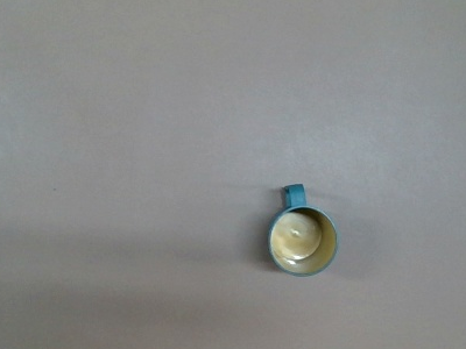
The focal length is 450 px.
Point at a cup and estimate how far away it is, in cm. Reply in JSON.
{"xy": [303, 241], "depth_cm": 61.1}
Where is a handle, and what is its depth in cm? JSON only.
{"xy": [292, 191], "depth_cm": 58.0}
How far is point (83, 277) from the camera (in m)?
0.625
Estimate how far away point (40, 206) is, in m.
0.616
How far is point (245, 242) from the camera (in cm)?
61.8
